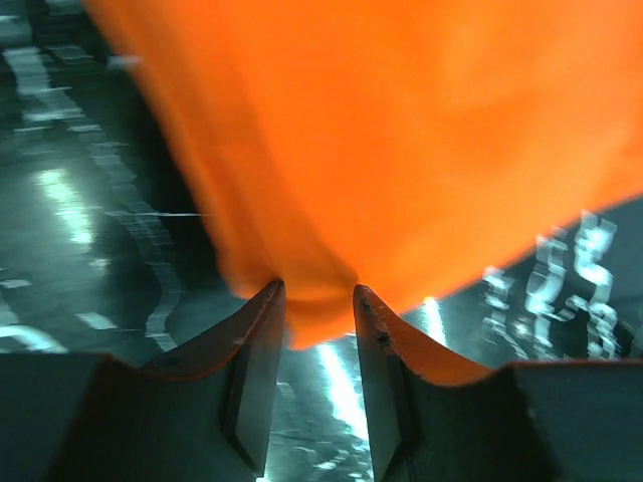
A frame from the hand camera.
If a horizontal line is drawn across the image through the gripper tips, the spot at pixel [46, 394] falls below it.
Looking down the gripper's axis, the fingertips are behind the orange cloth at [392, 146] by 44 mm.
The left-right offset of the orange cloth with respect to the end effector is 28 mm to the right.
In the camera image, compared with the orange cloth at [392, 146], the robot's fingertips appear lower.
